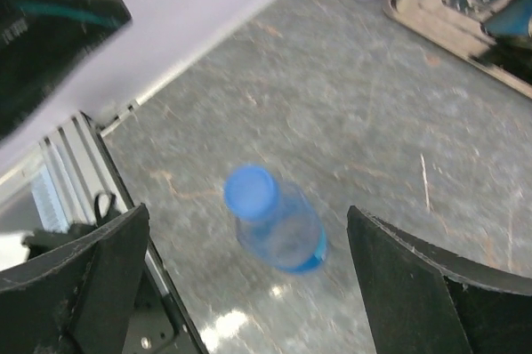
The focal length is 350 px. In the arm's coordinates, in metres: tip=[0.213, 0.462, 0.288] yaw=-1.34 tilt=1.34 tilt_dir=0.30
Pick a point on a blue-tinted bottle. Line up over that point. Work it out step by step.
Blue-tinted bottle: at (278, 224)
Going straight down, the gripper lands at: (319, 292)
Offset right in the image ≈ -0.002 m
Offset up in the image ≈ 0.020 m
Image right, in the arm's axes = (cos(yaw), sin(yaw)) = (cos(-1.34), sin(-1.34)) = (0.229, -0.973)
Image up, in the arm's axes = (-sin(yaw), cos(yaw)) = (0.973, 0.229)
Move = offset right * image right + offset up * image up = -0.002 * (0.229, -0.973) + 0.020 * (0.973, 0.229) = (0.019, 0.007) m
Goal = tip + move = (0.213, 0.462) + (0.019, 0.007) = (0.232, 0.469) m
Distance to move = sqrt(0.019^2 + 0.007^2) = 0.02025 m
Lined up to begin with (within 0.02 m)? 0.02025 >= 0.02, so no
